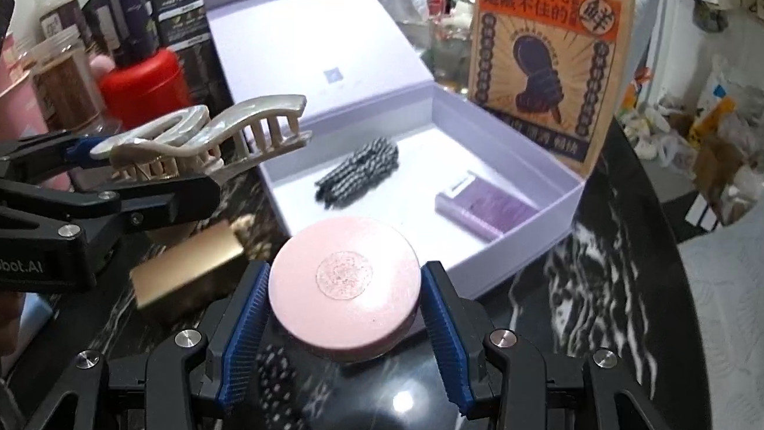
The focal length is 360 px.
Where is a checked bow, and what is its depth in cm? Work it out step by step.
Position in the image: (358, 167)
Endpoints: (322, 203), (396, 145)
Apparent size = √((396 − 322)² + (203 − 145)²) = 94 px
Actual size ≈ 9.8 cm
Distance = focal length × actual size ÷ apparent size = 360 × 9.8 ÷ 94 = 37.5 cm
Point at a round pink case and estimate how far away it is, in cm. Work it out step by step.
Position in the image: (346, 285)
Endpoints: (268, 289), (419, 289)
Apparent size = 419 − 268 = 151 px
Actual size ≈ 4.7 cm
Distance = focal length × actual size ÷ apparent size = 360 × 4.7 ÷ 151 = 11.2 cm
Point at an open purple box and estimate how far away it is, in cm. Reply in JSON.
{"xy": [523, 236], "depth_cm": 23.2}
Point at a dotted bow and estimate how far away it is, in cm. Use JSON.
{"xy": [290, 410], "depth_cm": 20.0}
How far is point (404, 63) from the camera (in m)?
0.410
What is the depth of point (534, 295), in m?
0.240
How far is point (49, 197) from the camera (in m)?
0.089
